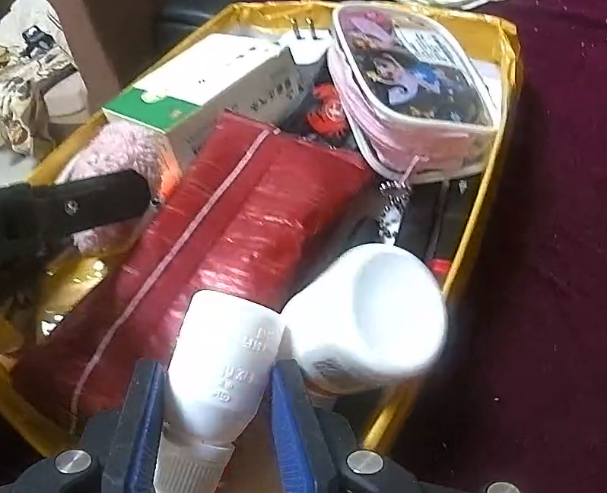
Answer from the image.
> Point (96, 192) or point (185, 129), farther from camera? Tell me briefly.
It's point (185, 129).
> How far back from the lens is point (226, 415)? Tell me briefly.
The camera is 0.108 m from point (226, 415).
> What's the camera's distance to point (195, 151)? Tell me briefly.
Approximately 0.240 m.
